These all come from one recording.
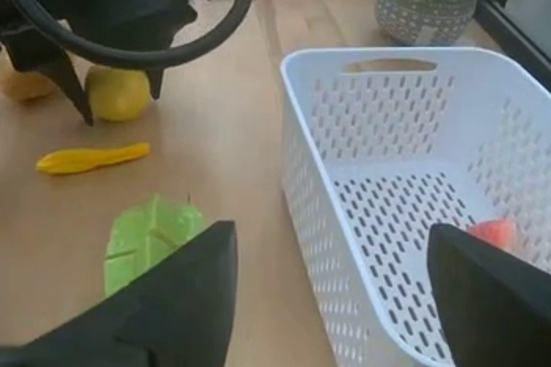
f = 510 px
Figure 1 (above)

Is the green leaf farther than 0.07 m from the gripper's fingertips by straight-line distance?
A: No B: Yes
B: Yes
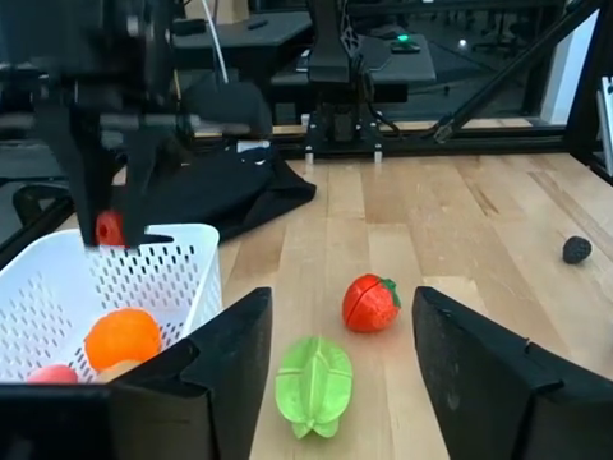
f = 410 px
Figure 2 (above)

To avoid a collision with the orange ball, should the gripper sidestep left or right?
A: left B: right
B: right
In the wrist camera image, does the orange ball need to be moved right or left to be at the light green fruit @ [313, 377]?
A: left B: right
B: right
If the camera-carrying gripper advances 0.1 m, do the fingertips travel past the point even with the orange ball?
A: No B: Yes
A: No
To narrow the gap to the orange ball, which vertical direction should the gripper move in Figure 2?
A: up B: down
B: down
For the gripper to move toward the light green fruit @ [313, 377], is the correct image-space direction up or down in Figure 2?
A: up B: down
B: down
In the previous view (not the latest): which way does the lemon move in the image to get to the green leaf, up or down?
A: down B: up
A: down
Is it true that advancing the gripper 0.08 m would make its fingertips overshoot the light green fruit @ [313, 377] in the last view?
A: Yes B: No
B: No
